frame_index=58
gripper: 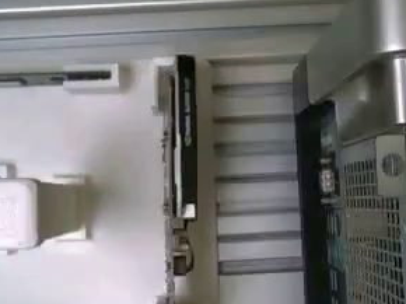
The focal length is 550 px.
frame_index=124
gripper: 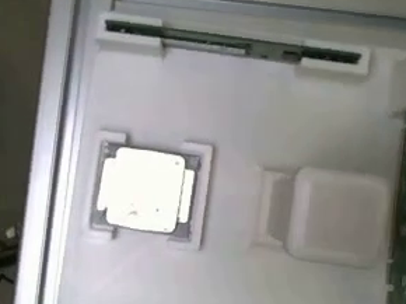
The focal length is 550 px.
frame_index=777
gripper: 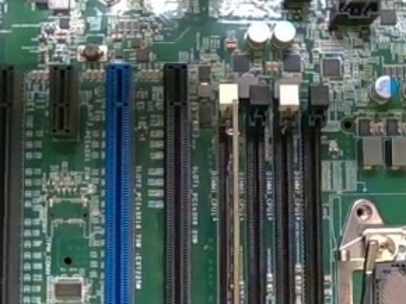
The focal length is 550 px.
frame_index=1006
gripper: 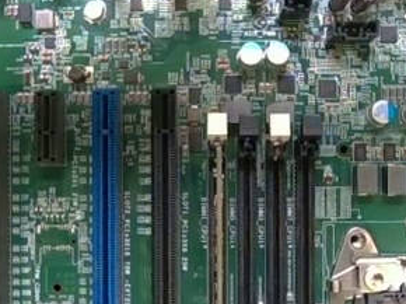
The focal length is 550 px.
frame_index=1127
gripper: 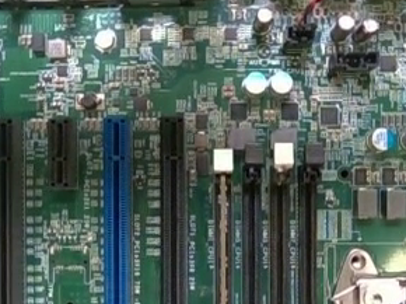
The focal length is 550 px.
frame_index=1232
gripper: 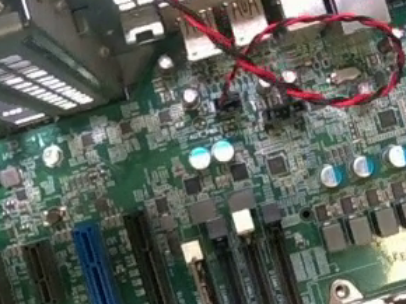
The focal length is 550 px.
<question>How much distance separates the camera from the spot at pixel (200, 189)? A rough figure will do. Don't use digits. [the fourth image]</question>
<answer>twenty centimetres</answer>
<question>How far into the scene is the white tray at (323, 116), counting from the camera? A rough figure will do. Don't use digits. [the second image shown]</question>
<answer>thirty-one centimetres</answer>
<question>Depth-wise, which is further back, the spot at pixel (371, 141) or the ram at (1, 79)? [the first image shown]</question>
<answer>the ram at (1, 79)</answer>
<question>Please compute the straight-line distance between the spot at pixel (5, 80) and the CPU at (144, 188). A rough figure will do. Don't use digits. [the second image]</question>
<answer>ninety-eight centimetres</answer>
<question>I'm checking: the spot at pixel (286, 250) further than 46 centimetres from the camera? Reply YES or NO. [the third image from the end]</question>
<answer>NO</answer>
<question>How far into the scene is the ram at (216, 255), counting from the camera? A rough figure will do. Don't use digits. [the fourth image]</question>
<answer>nineteen centimetres</answer>
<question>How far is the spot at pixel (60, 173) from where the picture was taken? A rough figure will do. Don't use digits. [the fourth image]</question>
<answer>twenty centimetres</answer>
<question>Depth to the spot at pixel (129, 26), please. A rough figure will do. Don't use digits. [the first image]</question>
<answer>thirty-eight centimetres</answer>
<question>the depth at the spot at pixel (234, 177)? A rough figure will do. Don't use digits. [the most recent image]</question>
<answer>twenty-two centimetres</answer>
